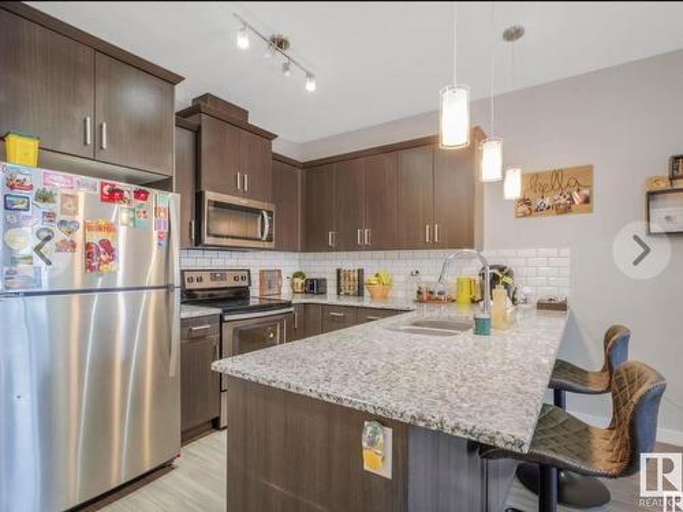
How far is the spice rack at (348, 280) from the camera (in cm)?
371.1
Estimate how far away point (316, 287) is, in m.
3.832
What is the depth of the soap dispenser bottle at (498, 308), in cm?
180.6
